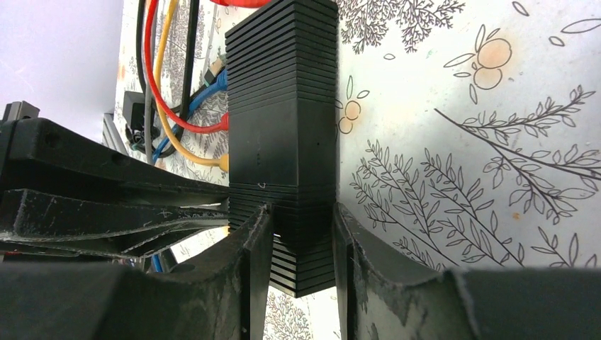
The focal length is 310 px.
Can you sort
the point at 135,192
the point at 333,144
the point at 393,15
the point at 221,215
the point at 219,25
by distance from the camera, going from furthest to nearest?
the point at 219,25 → the point at 221,215 → the point at 135,192 → the point at 333,144 → the point at 393,15

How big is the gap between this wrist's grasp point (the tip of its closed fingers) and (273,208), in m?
0.014

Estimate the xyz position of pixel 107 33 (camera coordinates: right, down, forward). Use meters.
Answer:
(-0.375, -0.268, 0.580)

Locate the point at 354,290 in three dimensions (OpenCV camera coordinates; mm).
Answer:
(15, 34, 88)

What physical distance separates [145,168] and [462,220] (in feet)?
0.553

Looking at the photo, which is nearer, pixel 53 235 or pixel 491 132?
pixel 491 132

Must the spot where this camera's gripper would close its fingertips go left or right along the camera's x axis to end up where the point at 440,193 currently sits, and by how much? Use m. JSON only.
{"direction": "right", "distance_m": 0.053}

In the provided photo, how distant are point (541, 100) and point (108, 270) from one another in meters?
0.115

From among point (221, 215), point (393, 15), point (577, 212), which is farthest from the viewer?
point (221, 215)

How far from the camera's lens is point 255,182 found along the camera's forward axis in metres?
0.163

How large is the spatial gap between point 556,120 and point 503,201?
0.094 feet

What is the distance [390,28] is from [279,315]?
17.3 centimetres

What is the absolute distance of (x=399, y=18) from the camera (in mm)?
126

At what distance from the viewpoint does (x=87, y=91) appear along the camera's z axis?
2.002 ft

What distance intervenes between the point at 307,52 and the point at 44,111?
0.671 metres

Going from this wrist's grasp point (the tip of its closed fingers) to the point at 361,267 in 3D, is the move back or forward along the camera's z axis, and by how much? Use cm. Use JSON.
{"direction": "back", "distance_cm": 7.0}

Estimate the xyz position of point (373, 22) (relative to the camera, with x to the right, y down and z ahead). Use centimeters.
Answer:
(3.1, -6.7, 13.6)

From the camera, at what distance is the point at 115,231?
162 mm

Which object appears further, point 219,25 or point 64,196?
point 219,25

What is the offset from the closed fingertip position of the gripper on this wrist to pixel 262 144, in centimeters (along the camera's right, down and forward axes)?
(-2.0, -3.3, 0.9)

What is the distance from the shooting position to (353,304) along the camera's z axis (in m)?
0.090

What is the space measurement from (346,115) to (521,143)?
0.074 metres

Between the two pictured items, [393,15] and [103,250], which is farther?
[103,250]

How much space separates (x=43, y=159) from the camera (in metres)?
0.141

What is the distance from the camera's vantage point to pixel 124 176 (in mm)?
172

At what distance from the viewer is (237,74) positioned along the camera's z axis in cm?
17.1

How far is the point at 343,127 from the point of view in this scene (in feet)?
0.494
